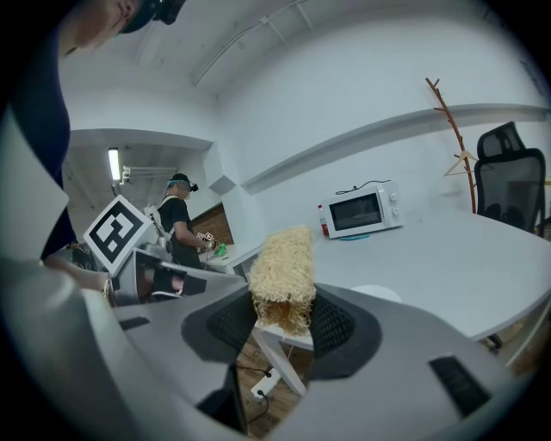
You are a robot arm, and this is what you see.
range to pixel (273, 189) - 1466 mm.
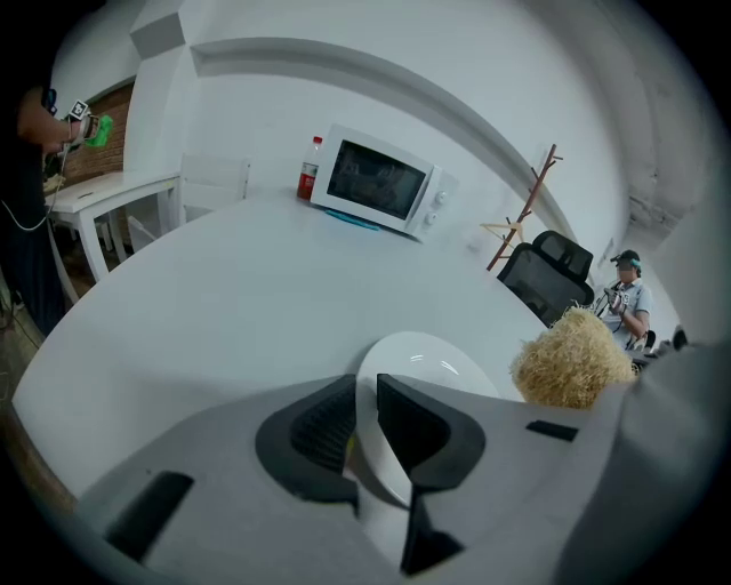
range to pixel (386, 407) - 93 mm.
